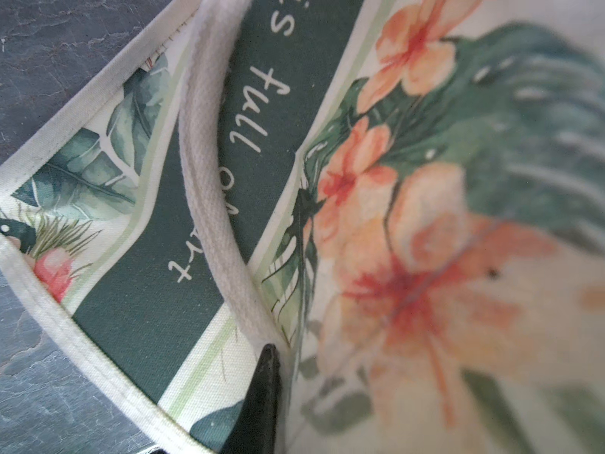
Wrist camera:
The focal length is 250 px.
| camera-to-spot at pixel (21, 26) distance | 0.17 m. |
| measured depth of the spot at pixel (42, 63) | 0.18 m. |
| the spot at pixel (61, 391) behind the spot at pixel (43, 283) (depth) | 0.06 m. |
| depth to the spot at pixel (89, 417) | 0.24 m. |
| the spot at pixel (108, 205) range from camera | 0.16 m. |
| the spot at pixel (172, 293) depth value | 0.15 m. |
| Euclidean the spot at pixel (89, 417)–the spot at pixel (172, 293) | 0.20 m. |
